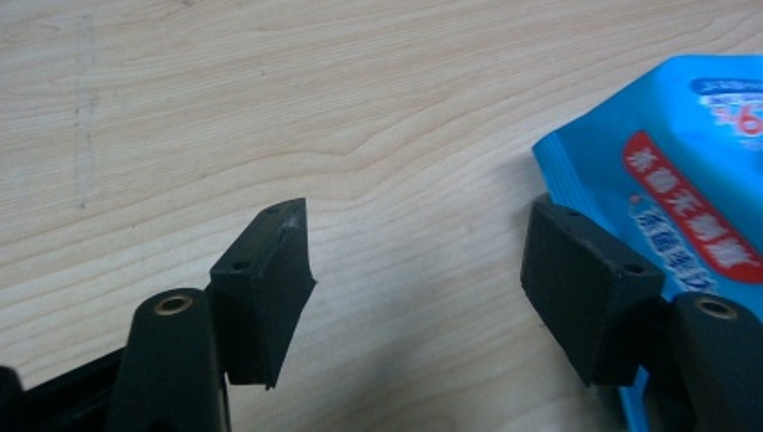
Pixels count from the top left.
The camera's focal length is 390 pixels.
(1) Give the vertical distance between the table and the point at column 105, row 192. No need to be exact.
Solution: 0 millimetres
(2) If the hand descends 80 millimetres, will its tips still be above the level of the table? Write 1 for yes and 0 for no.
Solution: 0
